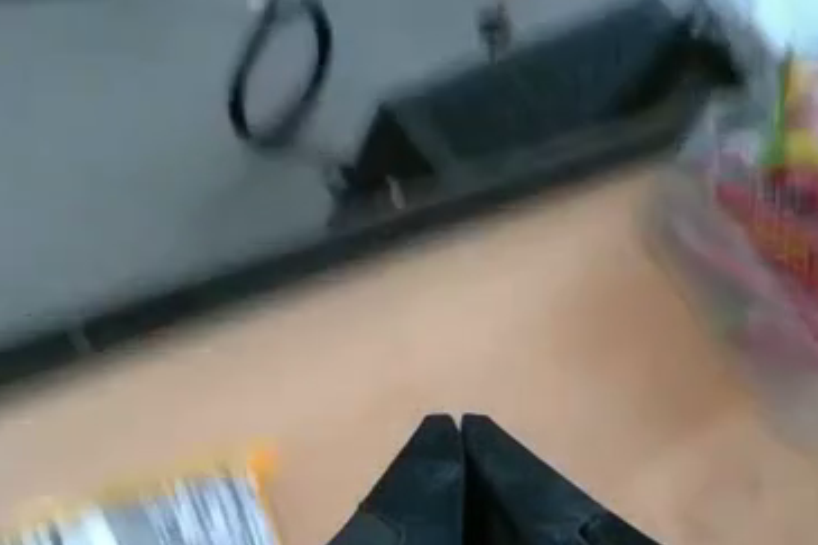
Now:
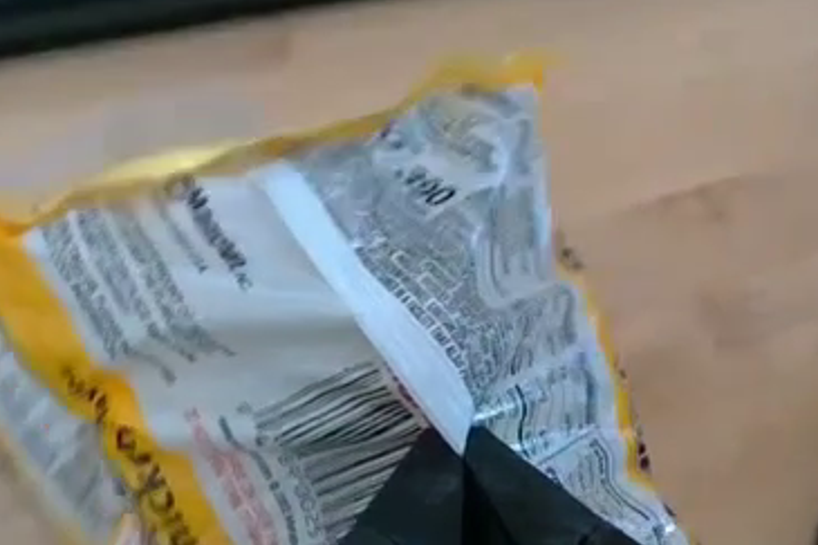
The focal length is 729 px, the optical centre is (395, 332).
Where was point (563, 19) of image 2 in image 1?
[231, 368]
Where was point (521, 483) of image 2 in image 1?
on the gripper
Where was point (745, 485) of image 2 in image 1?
out of view
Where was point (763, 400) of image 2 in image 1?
out of view
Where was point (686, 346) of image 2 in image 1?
out of view
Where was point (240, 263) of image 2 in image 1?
out of view
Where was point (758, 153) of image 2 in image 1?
hidden
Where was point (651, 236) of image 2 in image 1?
out of view
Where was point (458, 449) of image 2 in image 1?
on the gripper
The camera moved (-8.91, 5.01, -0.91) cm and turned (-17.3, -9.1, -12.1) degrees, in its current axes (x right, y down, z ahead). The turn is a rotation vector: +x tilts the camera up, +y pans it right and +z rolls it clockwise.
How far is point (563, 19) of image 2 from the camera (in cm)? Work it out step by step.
Match in image 1: (231, 368)
Lens distortion: small
Corrected for the turn = (231, 368) rotated by (17.3, 9.1, 12.1) degrees = (365, 123)
Shift in x = 365 - 563 = -198 px
Pixels from centre = 365 - 395 = -30 px
Depth = (focal length * move right - pixels from centre * move ahead) / shift = (729 * (-8.91) - (-30) * (-0.91)) / (-198) = (-6495.39 - 27.3) / (-198) = -6522.69 / (-198) = 32.9 cm
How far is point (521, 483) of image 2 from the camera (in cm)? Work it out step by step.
Match in image 1: it moves with the camera, so can't triangulate
Estimated depth ≈ 8.2 cm
